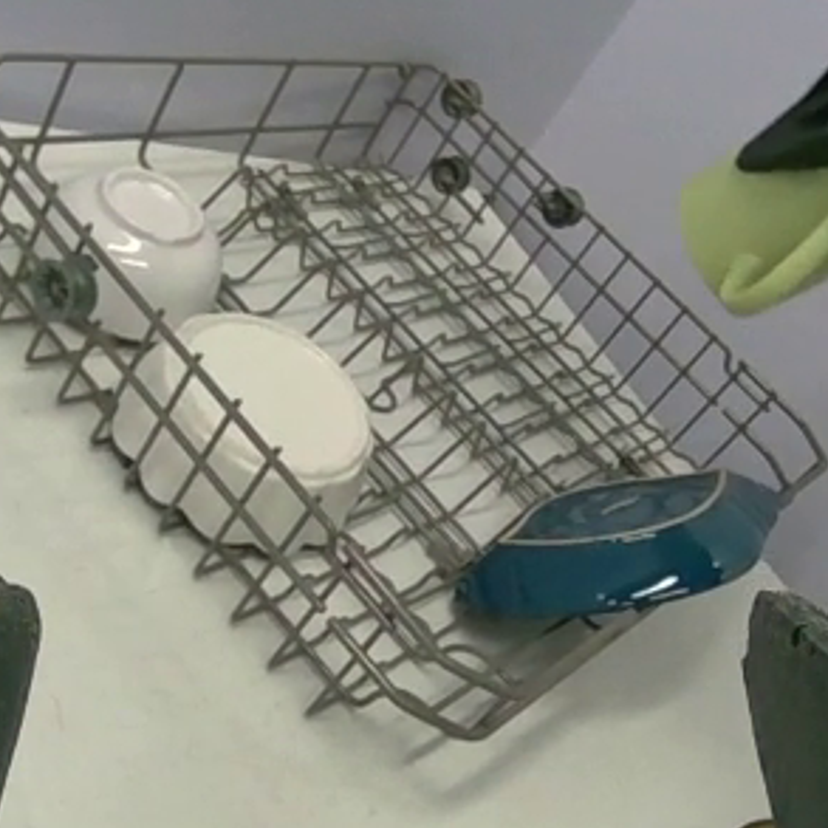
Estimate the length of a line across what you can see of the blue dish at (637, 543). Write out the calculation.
True size ≈ 16.4 cm
Opposite edges: (475, 562), (770, 529)
Apparent size = √((770 - 475)² + (562 - 529)²) = 297 px
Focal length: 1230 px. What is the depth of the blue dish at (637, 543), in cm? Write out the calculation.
Distance from the camera = focal length × true size / apparent size = 1230 × 16.4 / 297 = 67.9 cm
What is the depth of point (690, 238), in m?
0.618
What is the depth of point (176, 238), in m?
0.664
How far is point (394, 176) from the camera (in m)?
0.973
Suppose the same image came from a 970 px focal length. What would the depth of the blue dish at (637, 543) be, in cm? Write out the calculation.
Distance from the camera = focal length × true size / apparent size = 970 × 16.4 / 297 = 53.6 cm
